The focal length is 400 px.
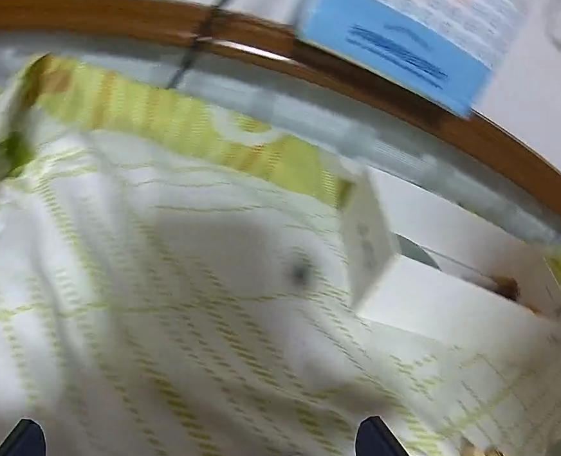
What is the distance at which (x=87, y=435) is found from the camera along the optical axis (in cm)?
11.2

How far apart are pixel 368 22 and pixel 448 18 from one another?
61 mm

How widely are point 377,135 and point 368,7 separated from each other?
15.2 cm

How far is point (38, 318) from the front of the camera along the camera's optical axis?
0.450 feet

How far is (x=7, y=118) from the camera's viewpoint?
198 millimetres

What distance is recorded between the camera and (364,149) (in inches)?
15.21

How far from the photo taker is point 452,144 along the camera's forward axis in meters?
0.340

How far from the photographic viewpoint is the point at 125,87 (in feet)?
0.941

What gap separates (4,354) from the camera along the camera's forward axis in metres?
0.121

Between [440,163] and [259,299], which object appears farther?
[440,163]

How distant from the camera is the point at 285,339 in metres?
0.180

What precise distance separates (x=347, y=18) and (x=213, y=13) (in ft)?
0.307

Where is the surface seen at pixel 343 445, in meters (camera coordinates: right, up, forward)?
(0.030, -0.088, 0.146)

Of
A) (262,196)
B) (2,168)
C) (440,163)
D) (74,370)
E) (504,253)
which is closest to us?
(74,370)

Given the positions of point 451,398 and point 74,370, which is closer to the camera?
point 74,370

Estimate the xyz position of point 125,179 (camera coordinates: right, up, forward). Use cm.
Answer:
(-9.1, 3.1, 22.3)

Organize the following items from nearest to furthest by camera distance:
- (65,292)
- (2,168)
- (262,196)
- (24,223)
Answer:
(65,292) < (24,223) < (2,168) < (262,196)

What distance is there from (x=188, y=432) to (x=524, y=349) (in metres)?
0.227

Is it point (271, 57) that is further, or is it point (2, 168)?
point (271, 57)

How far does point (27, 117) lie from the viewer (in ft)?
0.754

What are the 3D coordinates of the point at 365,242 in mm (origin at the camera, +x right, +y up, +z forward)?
(50, -7, 227)

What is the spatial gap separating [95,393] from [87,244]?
0.079 metres

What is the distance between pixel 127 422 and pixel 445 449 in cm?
15.0
